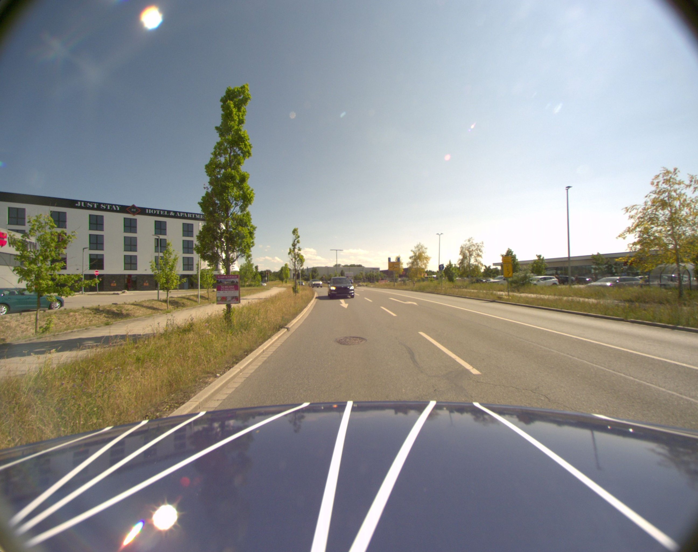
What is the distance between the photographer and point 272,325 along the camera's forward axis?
7.28 m

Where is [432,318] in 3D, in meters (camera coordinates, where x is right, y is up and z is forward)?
(3.15, -1.53, 9.43)

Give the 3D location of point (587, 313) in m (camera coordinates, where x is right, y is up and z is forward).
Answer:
(9.64, -1.39, 9.97)

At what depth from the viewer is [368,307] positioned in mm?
13513

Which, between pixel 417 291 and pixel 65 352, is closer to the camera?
pixel 65 352

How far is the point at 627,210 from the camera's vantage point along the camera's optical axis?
13.6 m

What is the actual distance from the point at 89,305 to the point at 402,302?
2311 cm

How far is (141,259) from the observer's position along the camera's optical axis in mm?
42404

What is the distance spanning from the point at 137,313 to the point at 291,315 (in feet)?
51.5

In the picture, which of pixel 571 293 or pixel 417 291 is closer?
pixel 571 293

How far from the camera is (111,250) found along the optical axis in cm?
4044

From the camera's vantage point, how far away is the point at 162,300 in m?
22.4

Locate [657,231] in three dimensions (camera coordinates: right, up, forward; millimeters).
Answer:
(16540, 2514, 13214)

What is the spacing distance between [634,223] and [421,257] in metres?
30.3

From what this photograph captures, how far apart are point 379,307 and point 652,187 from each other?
650 inches

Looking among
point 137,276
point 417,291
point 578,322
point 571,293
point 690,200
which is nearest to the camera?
point 578,322

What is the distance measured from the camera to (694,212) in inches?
489

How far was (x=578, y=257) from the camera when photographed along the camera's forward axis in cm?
5596

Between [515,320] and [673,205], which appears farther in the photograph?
[673,205]

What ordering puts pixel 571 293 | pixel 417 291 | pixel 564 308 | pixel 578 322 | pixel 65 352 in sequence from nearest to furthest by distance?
pixel 65 352 → pixel 578 322 → pixel 564 308 → pixel 571 293 → pixel 417 291

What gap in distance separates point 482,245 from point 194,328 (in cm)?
3250

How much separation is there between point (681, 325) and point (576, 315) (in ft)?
9.13

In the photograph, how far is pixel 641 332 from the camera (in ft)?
23.3
